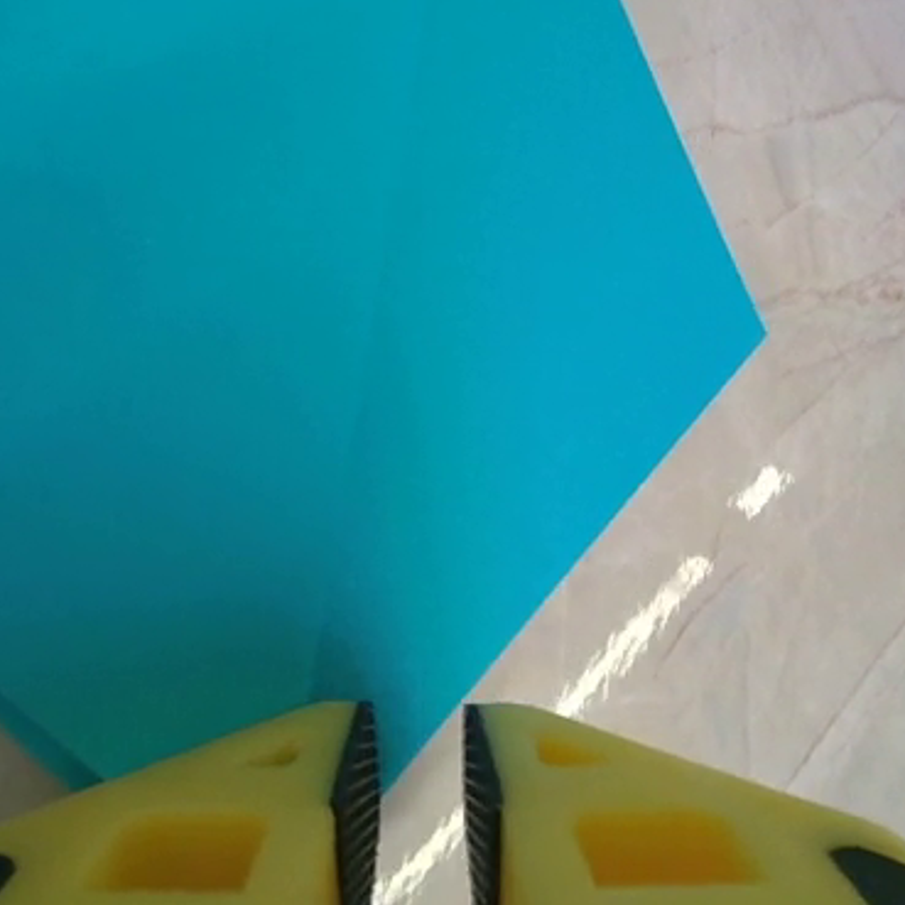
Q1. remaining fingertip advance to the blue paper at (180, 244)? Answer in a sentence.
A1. Along where the gripper points, the separation between its tips and the blue paper is 0.011 m.

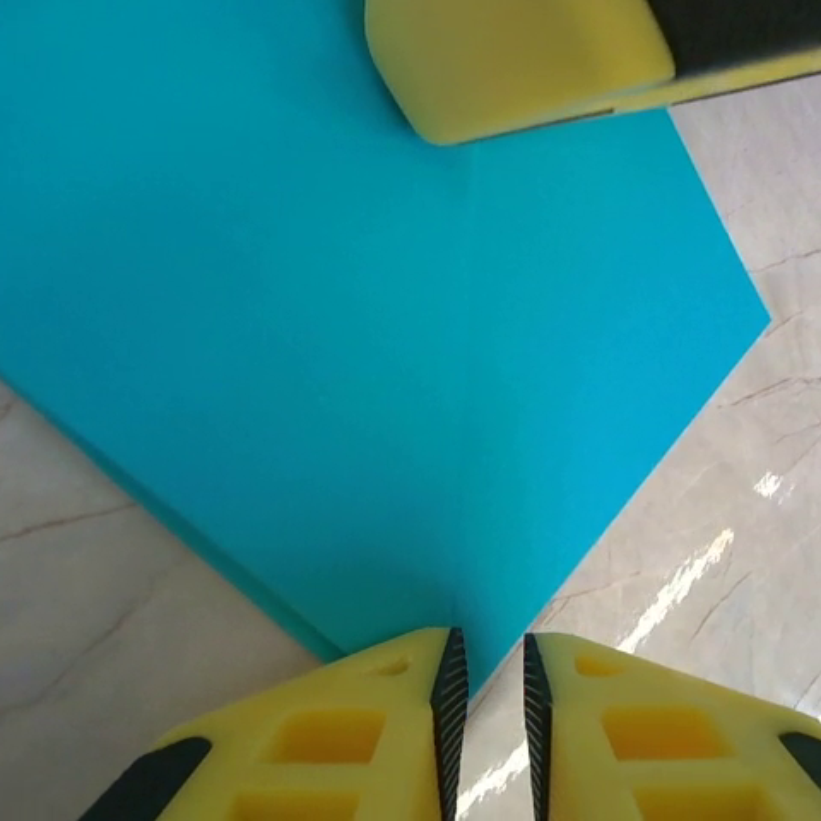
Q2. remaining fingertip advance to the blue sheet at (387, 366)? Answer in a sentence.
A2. Along where the gripper points, the separation between its tips and the blue sheet is 0.011 m.

